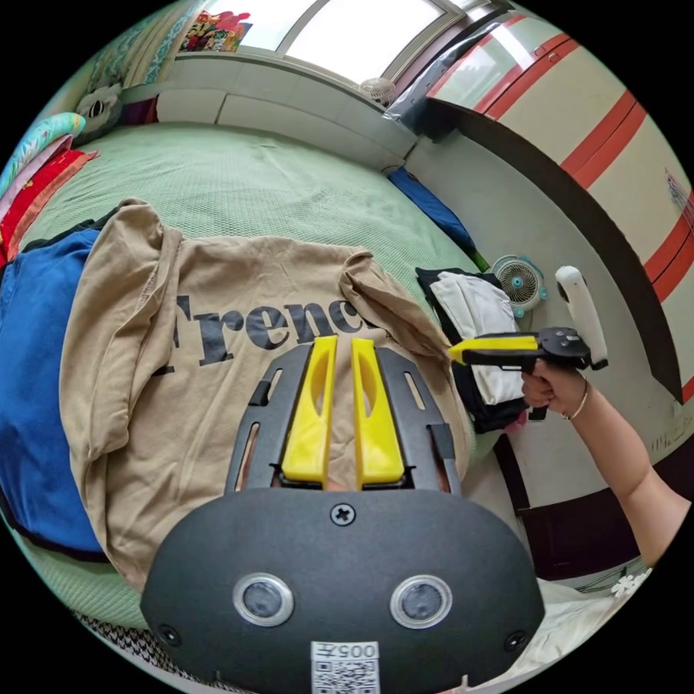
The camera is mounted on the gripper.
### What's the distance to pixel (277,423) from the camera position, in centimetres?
Approximately 7.4 centimetres.

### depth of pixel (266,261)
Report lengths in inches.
I'd say 11.6 inches.

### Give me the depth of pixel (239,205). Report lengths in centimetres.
35.3 centimetres from the camera.

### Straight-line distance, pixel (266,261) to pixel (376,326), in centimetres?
Roughly 20.5 centimetres in a straight line.

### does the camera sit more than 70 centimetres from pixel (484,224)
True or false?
true

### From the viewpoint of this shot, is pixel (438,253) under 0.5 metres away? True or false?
false

